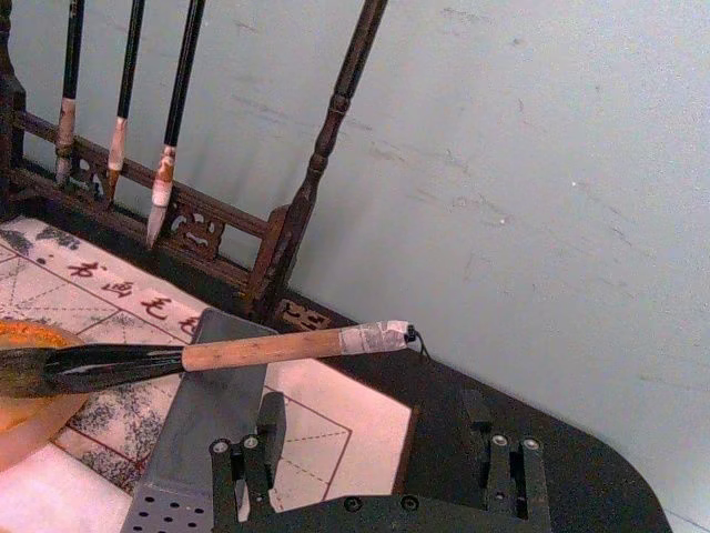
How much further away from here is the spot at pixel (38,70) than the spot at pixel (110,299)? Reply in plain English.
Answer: Close to 11.4 cm.
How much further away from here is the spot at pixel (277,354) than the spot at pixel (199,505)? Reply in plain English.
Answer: Close to 3.4 cm.
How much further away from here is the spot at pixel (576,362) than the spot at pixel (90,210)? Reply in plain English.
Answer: Close to 7.1 cm.
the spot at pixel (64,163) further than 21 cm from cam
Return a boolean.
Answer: true
